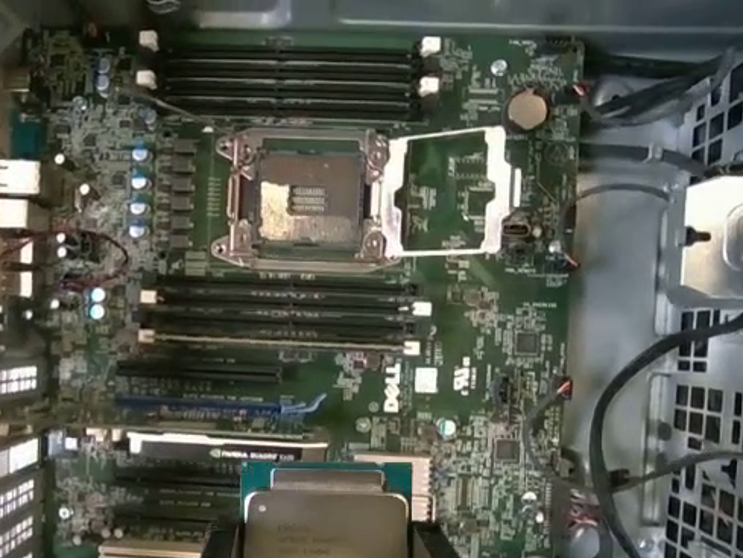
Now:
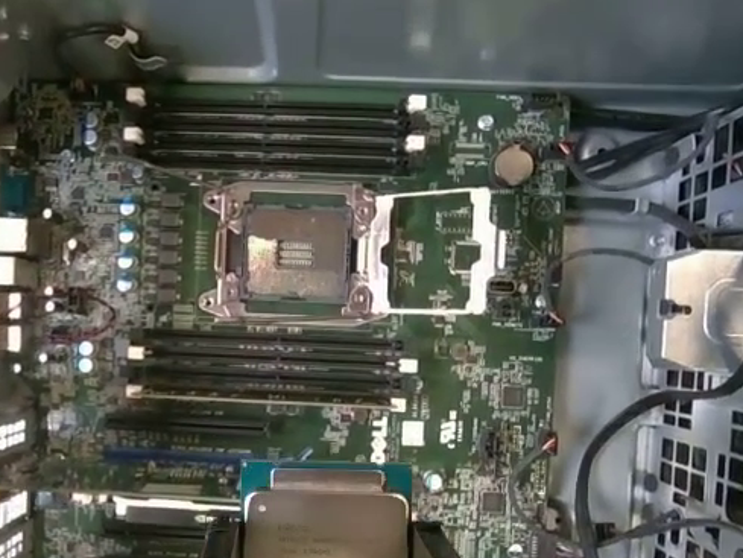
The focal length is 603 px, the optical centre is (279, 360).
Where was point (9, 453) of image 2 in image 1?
[21, 398]
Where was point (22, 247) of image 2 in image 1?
[34, 189]
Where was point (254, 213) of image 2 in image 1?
[267, 159]
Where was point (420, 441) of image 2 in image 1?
[433, 388]
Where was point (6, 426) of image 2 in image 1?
[18, 369]
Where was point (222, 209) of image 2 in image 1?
[235, 155]
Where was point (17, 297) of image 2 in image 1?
[29, 243]
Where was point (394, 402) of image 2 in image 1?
[408, 344]
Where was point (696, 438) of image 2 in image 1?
[712, 380]
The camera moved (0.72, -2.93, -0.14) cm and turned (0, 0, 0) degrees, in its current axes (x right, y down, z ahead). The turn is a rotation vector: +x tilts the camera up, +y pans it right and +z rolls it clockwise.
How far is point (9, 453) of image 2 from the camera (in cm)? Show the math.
Same point in image 1: (21, 398)
Lens distortion: small
With the camera's turn undone = (21, 398) rotated by (0, 0, 0) degrees = (21, 398)
Parallax in y = 398 - 453 = -55 px
Pixels from centre = 398 - 360 = 38 px
Depth = (focal length * move down - pixels from centre * move ahead) / parallax = (603 * (-2.93) - 38 * (-0.14)) / (-55) = (-1766.79 - (-5.32)) / (-55) = -1761.47 / (-55) = 32.0 cm
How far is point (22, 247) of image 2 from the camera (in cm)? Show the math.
Same point in image 1: (34, 189)
Lens distortion: small
With the camera's turn undone = (34, 189) rotated by (0, 0, 0) degrees = (34, 189)
Parallax in y = 189 - 247 = -58 px
Pixels from centre = 189 - 360 = -171 px
Depth = (focal length * move down - pixels from centre * move ahead) / parallax = (603 * (-2.93) - (-171) * (-0.14)) / (-58) = (-1766.79 - 23.94) / (-58) = -1790.73 / (-58) = 30.9 cm
